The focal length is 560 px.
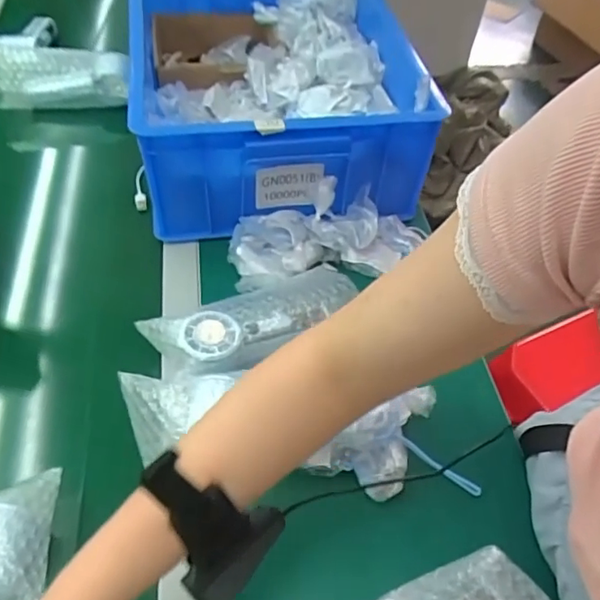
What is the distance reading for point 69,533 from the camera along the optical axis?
1.652 feet

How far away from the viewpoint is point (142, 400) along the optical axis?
491 mm

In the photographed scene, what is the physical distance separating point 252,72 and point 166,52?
20.7 centimetres

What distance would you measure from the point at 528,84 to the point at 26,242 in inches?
88.04

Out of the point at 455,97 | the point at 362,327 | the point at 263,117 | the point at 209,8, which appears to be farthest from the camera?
the point at 455,97

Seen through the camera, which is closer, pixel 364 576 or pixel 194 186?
pixel 364 576

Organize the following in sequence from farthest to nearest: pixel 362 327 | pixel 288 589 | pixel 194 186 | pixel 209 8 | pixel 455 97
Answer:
pixel 455 97, pixel 209 8, pixel 194 186, pixel 288 589, pixel 362 327

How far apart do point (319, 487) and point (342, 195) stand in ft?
1.121

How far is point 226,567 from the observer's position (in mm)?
347

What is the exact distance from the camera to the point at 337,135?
0.593 meters

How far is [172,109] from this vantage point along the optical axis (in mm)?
735

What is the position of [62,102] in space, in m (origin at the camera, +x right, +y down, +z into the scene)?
(-0.344, -0.287, 0.820)

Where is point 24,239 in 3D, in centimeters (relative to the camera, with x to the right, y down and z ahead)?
(-54.8, -12.0, 113.0)

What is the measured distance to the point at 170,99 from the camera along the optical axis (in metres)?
0.735

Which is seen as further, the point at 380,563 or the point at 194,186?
the point at 194,186

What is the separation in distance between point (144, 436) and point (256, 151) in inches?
12.00

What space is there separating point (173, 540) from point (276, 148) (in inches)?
15.88

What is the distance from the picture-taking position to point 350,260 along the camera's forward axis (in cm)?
66.3

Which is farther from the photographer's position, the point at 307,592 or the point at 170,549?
the point at 307,592

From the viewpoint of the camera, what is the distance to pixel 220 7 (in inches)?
34.52

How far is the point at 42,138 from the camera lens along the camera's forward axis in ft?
2.944

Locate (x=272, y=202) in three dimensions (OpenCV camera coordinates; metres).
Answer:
(-0.033, -0.116, 0.670)

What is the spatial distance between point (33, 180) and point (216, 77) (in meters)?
0.429
